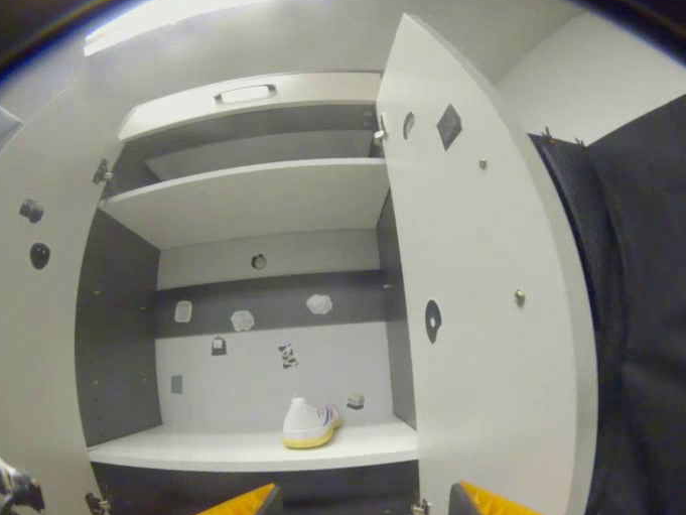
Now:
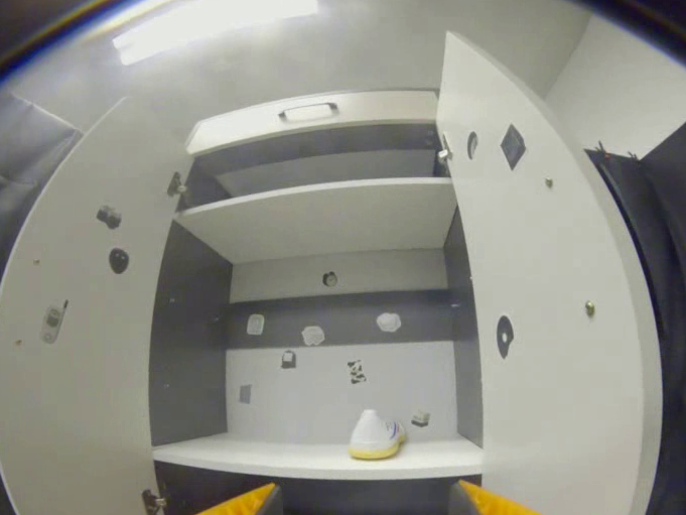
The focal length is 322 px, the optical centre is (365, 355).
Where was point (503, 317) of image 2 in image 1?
[431, 302]
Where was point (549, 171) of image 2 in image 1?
[484, 153]
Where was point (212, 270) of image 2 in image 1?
[138, 257]
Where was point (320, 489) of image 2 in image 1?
[261, 478]
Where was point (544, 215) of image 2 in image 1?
[476, 197]
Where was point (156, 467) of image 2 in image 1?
[94, 468]
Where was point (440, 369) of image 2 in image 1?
[373, 350]
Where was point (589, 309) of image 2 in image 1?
[519, 298]
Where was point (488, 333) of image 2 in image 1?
[416, 317]
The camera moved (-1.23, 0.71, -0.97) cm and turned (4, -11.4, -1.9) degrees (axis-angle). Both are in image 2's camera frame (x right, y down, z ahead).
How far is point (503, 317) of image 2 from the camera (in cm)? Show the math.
Match in image 1: (431, 302)
Lens distortion: too large to triangulate
Estimated depth ≈ 29.4 cm
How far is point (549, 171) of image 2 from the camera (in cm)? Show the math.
Match in image 1: (484, 153)
Lens distortion: too large to triangulate
Estimated depth ≈ 15.7 cm
